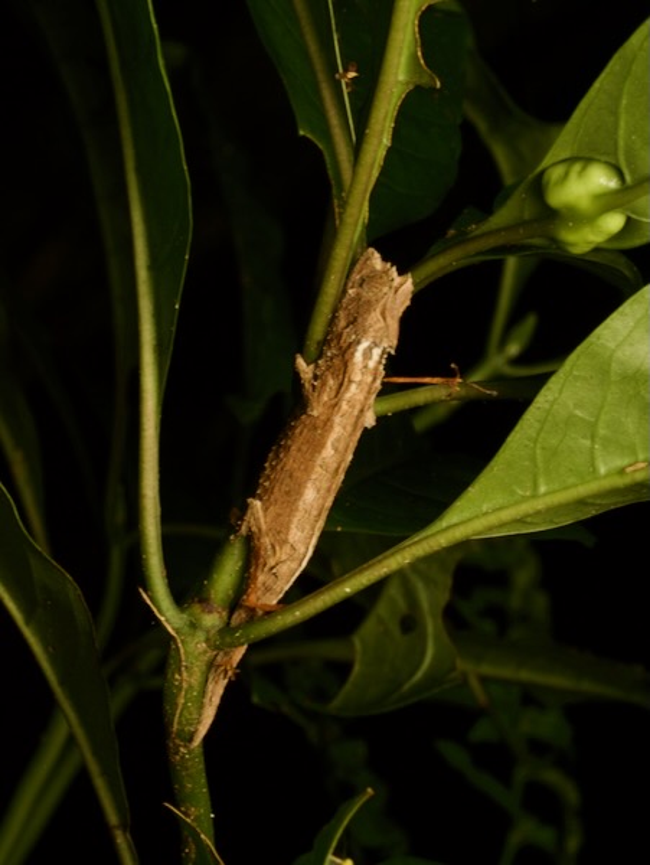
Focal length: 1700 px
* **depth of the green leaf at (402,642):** 313 mm
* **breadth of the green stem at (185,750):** 5 mm
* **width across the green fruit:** 13 mm
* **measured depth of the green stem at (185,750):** 247 mm
